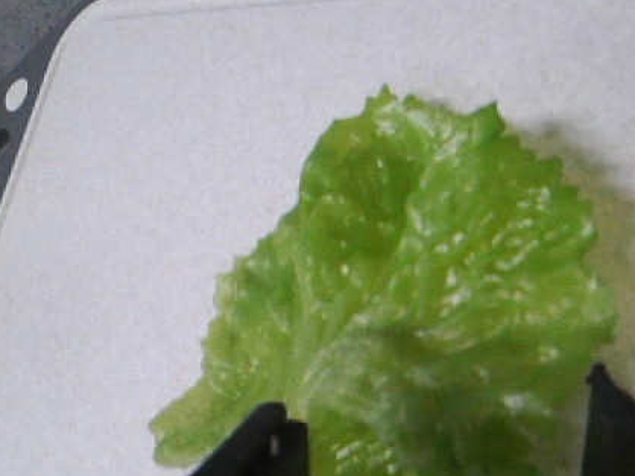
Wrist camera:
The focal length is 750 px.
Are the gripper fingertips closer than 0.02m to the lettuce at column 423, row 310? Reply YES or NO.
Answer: NO
